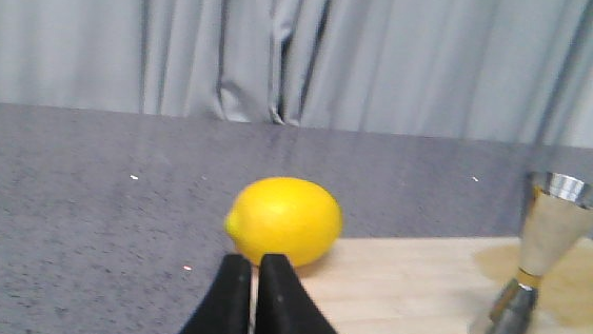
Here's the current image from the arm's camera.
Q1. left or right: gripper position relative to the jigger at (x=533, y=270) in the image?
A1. Left.

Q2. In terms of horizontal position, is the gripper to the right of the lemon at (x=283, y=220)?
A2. No.

